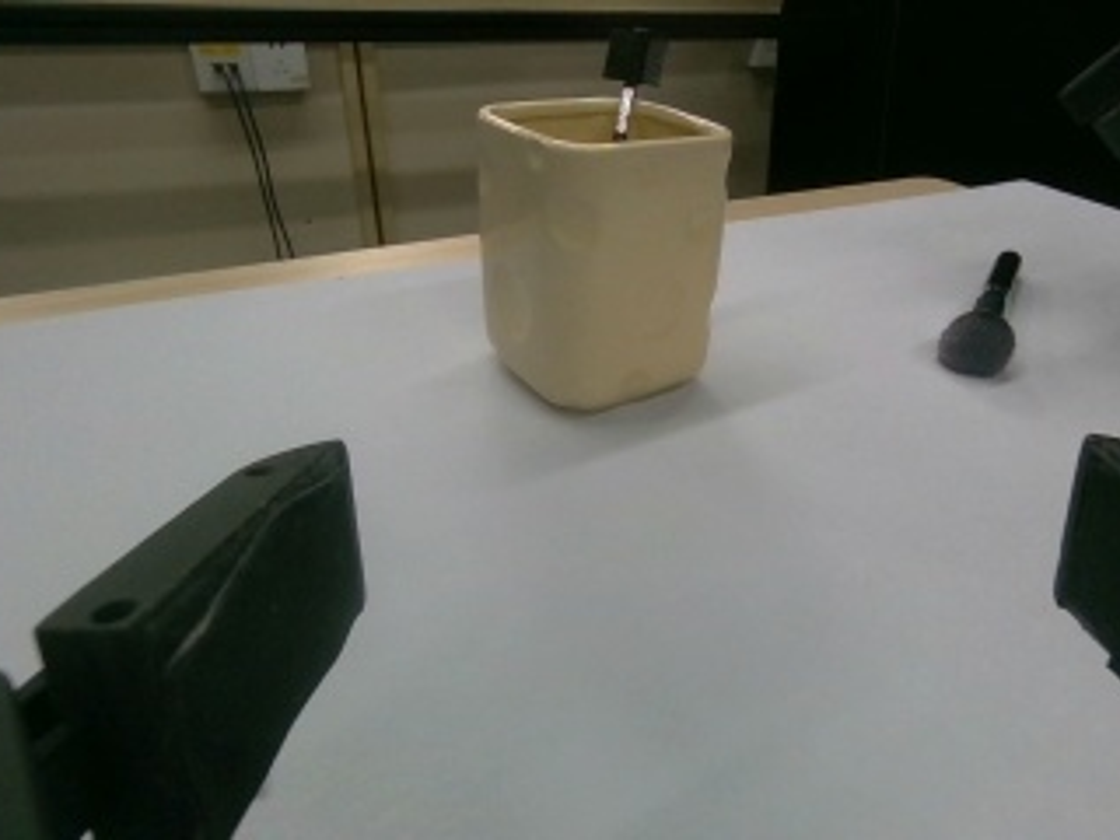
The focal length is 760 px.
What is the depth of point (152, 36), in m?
0.869
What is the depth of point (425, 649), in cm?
21.0
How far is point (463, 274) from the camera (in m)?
0.436
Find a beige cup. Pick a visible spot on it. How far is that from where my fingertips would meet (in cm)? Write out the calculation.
Where the fingertips would meet: at (699, 470), depth ≈ 11.4 cm
Beige cup: at (600, 208), depth ≈ 26.4 cm
Forward = object depth − fingertip depth = 26.4 − 11.4 = 15.0 cm
Right of the fingertips ≈ -2.2 cm
Down from the fingertips ≈ -8.1 cm
Distance = √(forward² + right² + down²) = √(15.0² + (-2.2)² + (-8.1)²) = 17.2 cm
